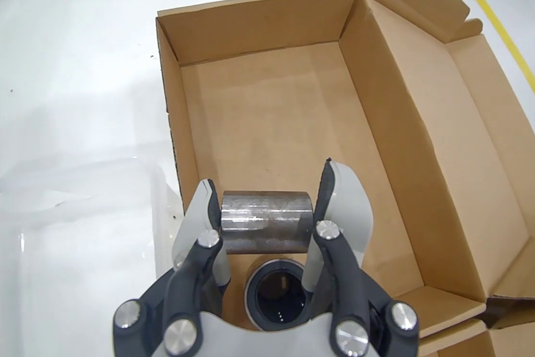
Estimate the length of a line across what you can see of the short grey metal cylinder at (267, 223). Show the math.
True size ≈ 3.2 cm
Opposite edges: (267, 191), (267, 253)
Size in pixels = 253 − 191 = 62 px
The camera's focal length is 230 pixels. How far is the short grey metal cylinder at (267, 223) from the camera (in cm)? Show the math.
Distance = focal length × true size ÷ size in pixels = 230 × 3.2 ÷ 62 = 11.9 cm
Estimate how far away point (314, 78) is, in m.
0.272
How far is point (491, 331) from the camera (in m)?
0.155
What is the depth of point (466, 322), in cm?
15.8
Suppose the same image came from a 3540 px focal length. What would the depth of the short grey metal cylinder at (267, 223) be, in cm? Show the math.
Distance = focal length × true size ÷ size in pixels = 3540 × 3.2 ÷ 62 = 182.7 cm
